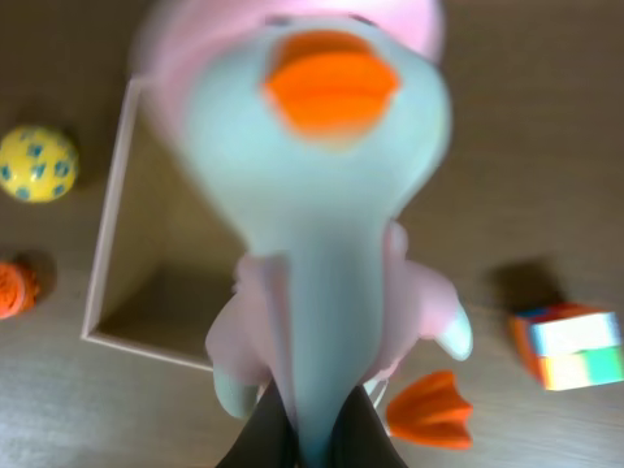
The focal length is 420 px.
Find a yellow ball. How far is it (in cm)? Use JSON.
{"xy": [37, 156], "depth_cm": 35.4}
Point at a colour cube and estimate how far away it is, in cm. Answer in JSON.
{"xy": [568, 339], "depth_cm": 29.9}
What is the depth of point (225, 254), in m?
0.386
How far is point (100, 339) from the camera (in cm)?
29.6
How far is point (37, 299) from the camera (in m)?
0.413
